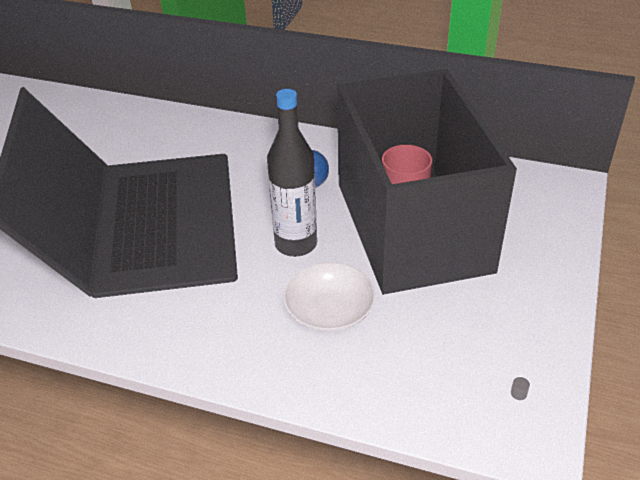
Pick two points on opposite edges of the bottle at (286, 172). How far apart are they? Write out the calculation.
True size: about 7.4 cm
Edges: (268, 174), (314, 171)
Size in pixels = sqrt((314 - 268)^2 + (174 - 171)^2) = 46 px
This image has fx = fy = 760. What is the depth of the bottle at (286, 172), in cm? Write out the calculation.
Depth = focal length * true size / size in pixels = 760 * 7.4 / 46 = 122.3 cm
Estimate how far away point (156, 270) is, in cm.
127.5
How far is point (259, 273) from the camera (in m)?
1.280
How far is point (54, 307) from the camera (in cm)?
123.4
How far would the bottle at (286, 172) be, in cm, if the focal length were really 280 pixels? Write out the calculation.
Depth = focal length * true size / size in pixels = 280 * 7.4 / 46 = 45.0 cm
